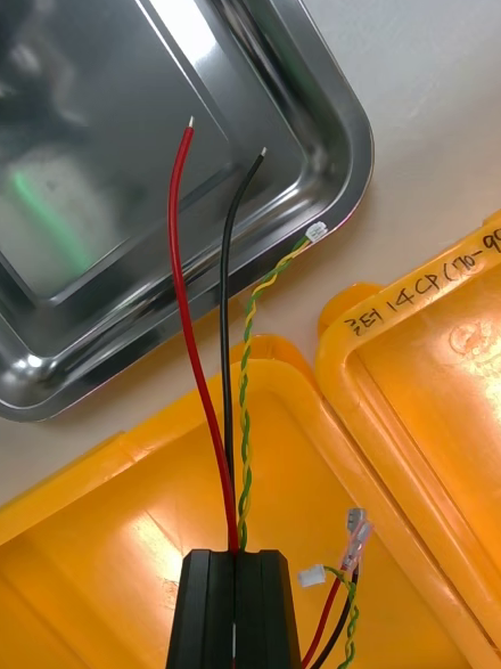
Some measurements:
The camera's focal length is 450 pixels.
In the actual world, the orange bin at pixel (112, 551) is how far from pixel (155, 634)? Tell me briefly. Between the orange bin at pixel (112, 551) and pixel (155, 634), the distance is 8.0cm.
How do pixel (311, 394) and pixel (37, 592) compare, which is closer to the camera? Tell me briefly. Of pixel (311, 394) and pixel (37, 592), nearest the camera position is pixel (311, 394).
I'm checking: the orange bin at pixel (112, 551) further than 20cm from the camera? Yes
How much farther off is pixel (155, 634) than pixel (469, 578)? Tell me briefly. Depth-wise, pixel (155, 634) exceeds pixel (469, 578) by 10.8cm.
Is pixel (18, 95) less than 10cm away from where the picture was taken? No
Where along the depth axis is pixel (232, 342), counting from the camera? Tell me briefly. Measured from the camera, pixel (232, 342) is 26.3cm away.
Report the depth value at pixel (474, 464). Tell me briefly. Pixel (474, 464) has a depth from the camera of 27.5cm.
